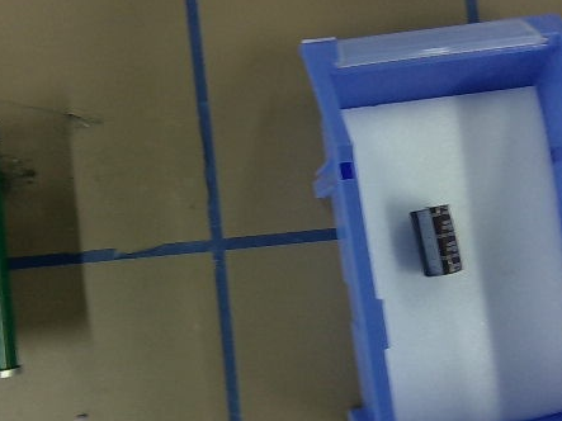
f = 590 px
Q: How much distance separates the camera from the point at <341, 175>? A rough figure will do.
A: ~36 centimeters
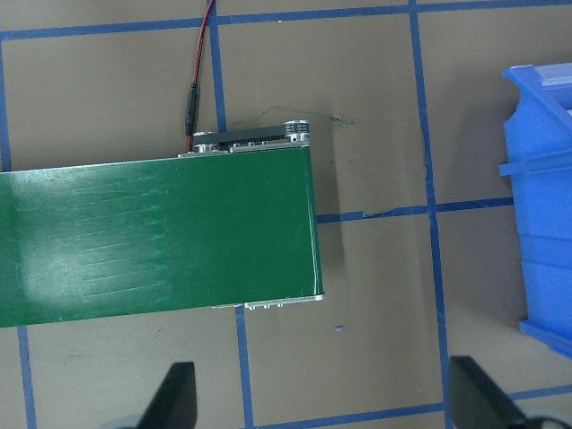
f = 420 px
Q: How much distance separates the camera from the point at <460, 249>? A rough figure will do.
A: ~49 centimeters
